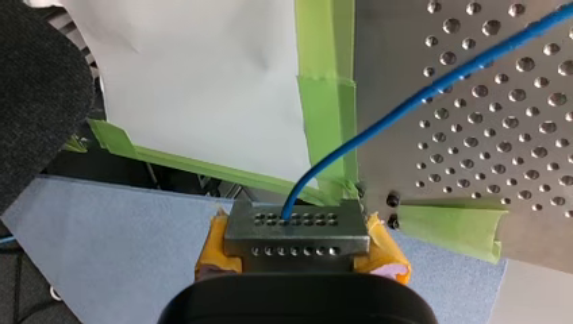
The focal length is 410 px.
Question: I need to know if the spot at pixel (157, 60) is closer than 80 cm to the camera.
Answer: yes

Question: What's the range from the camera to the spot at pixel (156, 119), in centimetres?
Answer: 43.3 cm

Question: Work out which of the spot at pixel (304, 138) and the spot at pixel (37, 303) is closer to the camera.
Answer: the spot at pixel (304, 138)

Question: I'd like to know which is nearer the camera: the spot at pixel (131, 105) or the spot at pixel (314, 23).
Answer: the spot at pixel (314, 23)

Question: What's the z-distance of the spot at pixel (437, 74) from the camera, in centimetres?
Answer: 25.2 cm

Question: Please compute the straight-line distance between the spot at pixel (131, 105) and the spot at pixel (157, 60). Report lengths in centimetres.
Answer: 9.2 cm

